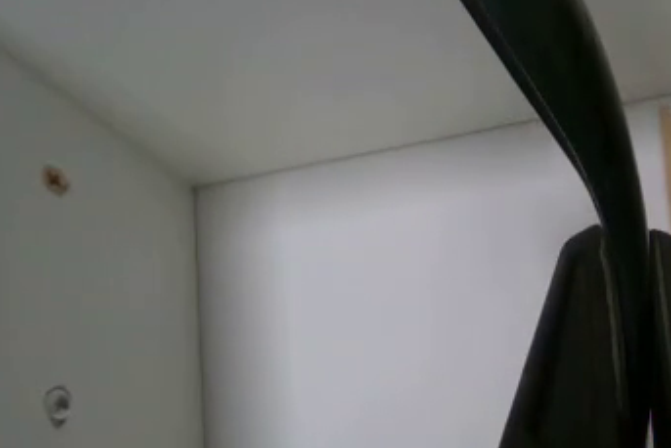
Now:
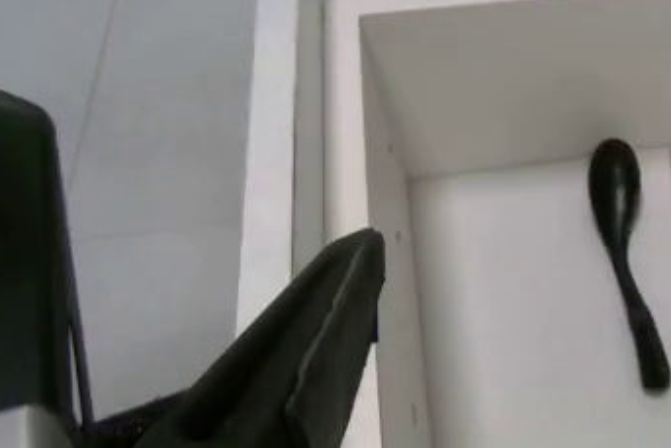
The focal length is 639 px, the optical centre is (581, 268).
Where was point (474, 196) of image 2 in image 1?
[311, 222]
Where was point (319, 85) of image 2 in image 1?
out of view
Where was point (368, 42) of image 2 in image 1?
out of view
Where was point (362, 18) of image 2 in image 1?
out of view
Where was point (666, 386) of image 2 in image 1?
out of view
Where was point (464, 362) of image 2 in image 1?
out of view
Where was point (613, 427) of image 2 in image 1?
out of view
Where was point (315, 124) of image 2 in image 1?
out of view
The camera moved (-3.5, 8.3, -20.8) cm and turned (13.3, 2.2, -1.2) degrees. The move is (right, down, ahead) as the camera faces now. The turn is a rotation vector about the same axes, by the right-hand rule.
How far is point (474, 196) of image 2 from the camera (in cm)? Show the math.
Same point in image 1: (311, 222)
Lens distortion: small
Without the rotation = (311, 222) rotated by (-13.3, -2.2, 1.2) degrees = (278, 366)
Parallax in x = 278 - 474 = -196 px
Pixels from centre = 278 - 581 = -303 px
Depth = (focal length * move right - pixels from centre * move ahead) / parallax = (639 * (-3.5) - (-303) * (-20.8)) / (-196) = (-2236.5 - 6302.4) / (-196) = -8538.9 / (-196) = 43.6 cm
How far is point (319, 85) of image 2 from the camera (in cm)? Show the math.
Same point in image 1: out of view, so can't triangulate
Depth by eye ~ 28.8 cm
